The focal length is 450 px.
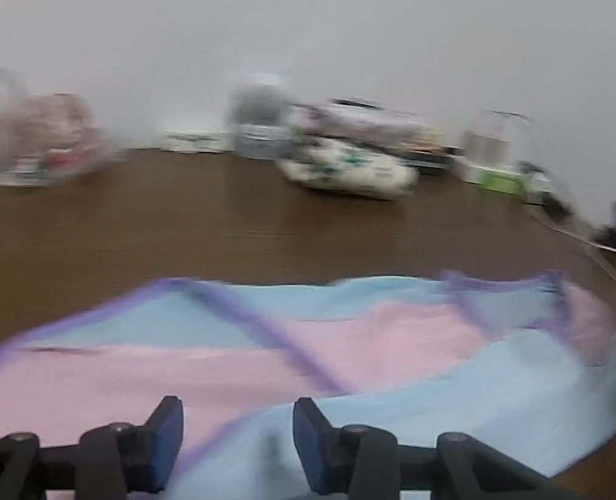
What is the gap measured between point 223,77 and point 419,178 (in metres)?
0.348

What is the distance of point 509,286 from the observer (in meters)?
0.409

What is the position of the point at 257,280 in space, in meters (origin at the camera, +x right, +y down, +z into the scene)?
(-0.040, 0.024, 0.351)

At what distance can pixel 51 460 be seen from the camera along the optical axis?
0.260 ft

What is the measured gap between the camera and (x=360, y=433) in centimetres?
10.4

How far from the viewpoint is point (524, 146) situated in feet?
2.981

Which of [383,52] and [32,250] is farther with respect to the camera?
[383,52]

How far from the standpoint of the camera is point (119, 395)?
0.216 meters

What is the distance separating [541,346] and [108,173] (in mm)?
522

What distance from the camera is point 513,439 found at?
223 mm

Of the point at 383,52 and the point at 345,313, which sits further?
the point at 383,52

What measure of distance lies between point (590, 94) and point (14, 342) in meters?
1.187

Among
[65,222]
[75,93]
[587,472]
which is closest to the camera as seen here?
[587,472]

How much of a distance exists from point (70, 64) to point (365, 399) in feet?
2.094

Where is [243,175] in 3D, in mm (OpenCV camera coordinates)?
(-82, -98, 584)

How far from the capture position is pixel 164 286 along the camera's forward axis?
31.1cm

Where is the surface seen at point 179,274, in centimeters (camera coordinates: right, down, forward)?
(-10.0, 1.9, 34.2)

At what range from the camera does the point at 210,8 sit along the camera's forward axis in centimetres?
61.8

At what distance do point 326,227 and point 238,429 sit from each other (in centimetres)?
29.0

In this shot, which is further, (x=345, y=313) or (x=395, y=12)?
(x=395, y=12)

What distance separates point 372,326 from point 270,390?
94 mm

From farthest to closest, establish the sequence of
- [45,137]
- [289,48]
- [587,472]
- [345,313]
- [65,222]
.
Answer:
[289,48], [45,137], [65,222], [345,313], [587,472]

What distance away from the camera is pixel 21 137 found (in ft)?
1.501
